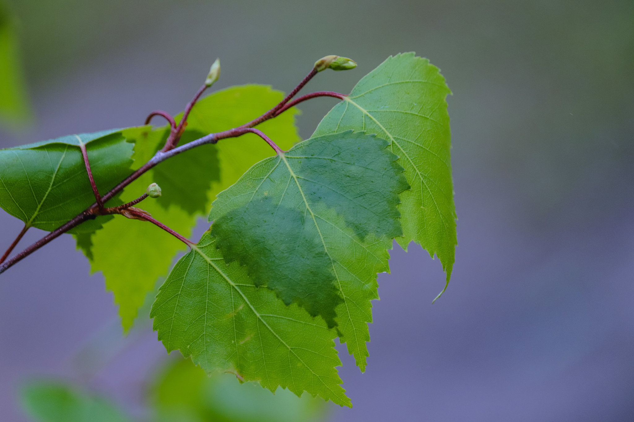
the leaf underside at (243, 327) depth (from camera) = 11.4 cm
the reddish brown twig at (281, 103) distance to camera = 12.4 cm
est. distance the leaf petiole at (90, 175) to the unopened bud at (335, 63) = 5.1 cm
depth order the surface at (357, 340) vs the surface at (171, 186) - farther = the surface at (171, 186)
depth reading for the unopened bud at (335, 63) = 11.9 cm
measured distance the reddish brown twig at (281, 103) to the leaf underside at (243, 327) = 4.4 cm
depth to the leaf petiole at (90, 175) = 12.0 cm
